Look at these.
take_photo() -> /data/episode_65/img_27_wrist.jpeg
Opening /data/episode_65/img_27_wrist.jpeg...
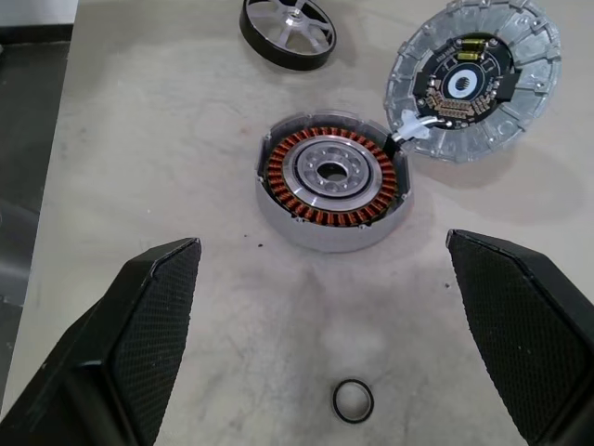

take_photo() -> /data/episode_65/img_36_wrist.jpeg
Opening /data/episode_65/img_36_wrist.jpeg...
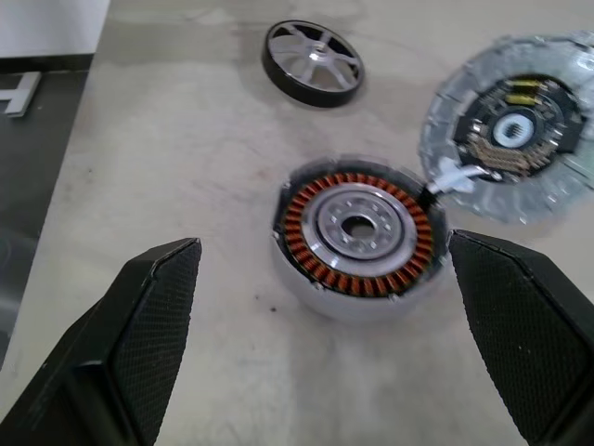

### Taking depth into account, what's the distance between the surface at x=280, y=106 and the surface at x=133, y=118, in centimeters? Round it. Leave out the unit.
11

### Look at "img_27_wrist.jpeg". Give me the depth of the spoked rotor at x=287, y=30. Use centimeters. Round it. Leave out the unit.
30

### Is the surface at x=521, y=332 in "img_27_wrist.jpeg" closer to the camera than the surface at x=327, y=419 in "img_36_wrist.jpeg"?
Yes

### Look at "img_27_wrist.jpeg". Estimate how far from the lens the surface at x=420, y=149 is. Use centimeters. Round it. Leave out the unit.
21

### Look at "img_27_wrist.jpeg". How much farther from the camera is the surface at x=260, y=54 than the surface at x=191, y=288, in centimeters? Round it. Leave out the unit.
21

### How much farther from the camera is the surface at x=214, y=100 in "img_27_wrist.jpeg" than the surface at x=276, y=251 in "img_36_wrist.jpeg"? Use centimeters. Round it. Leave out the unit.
10

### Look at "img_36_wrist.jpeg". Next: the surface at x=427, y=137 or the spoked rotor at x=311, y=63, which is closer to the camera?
surface at x=427, y=137

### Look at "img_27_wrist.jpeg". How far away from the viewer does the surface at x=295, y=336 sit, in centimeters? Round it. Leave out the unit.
18

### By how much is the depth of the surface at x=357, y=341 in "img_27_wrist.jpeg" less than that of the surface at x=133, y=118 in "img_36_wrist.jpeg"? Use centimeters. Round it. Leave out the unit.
9

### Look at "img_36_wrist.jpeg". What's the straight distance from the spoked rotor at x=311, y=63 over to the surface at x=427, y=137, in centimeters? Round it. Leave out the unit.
12

